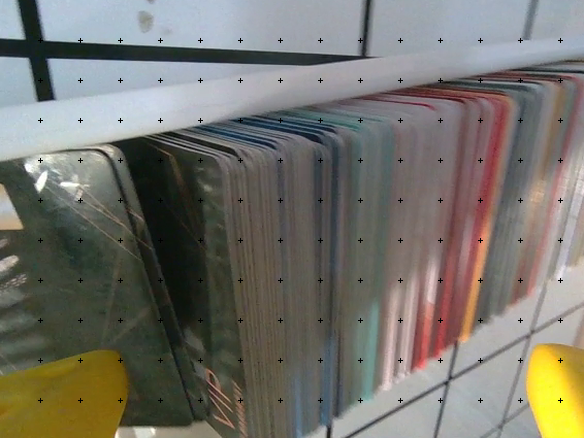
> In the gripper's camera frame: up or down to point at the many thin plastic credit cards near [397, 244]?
Up
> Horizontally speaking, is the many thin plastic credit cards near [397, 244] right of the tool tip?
Yes
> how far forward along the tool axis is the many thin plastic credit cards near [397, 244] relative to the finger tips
About 1 in
